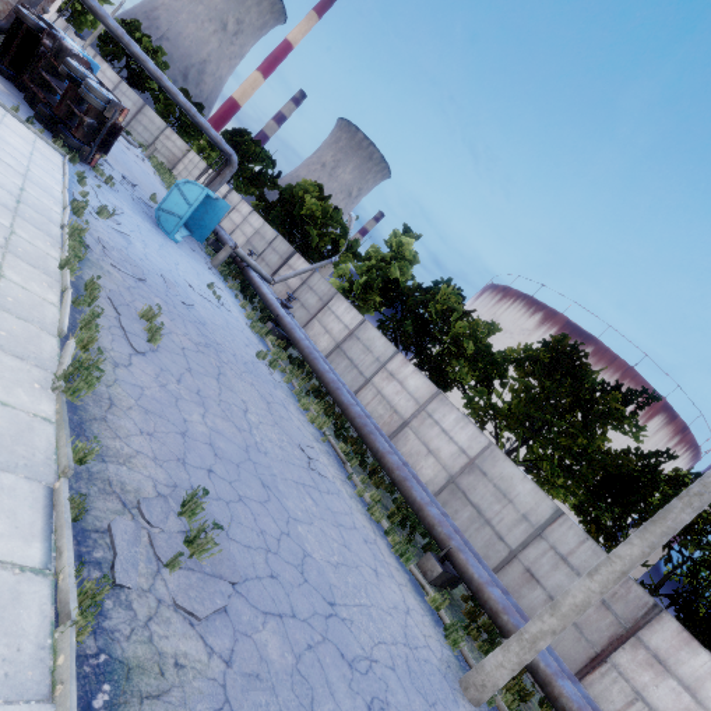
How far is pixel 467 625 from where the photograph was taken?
11016 millimetres

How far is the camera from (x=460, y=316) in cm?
2399

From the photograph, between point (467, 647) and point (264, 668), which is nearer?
point (264, 668)

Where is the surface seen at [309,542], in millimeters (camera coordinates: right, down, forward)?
(-857, 3345, 8100)

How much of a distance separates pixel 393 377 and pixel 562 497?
740 centimetres

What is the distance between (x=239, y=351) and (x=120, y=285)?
15.3 ft

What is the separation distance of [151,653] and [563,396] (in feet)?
51.8

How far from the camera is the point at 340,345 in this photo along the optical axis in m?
21.7

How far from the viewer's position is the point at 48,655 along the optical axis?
3.28 meters

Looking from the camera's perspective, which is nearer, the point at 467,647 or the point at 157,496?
the point at 157,496

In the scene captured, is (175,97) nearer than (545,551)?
No

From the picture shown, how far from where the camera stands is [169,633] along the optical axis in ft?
14.1

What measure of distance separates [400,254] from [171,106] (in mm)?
36898

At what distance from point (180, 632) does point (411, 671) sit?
4.77 m

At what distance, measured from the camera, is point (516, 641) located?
848 centimetres

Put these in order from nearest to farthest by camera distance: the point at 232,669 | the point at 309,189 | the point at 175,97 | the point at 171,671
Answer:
the point at 171,671 < the point at 232,669 < the point at 175,97 < the point at 309,189

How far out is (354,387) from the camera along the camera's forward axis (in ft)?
65.5

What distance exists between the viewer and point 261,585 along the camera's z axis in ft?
19.8

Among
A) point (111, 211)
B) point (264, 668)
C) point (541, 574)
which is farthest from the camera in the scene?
point (111, 211)

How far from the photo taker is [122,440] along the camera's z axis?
591 cm

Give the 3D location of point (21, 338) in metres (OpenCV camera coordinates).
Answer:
(-4.58, -0.24, 5.78)

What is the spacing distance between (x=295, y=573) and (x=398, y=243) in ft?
87.8

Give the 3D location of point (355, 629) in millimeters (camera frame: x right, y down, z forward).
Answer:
(-29, 4265, 7150)
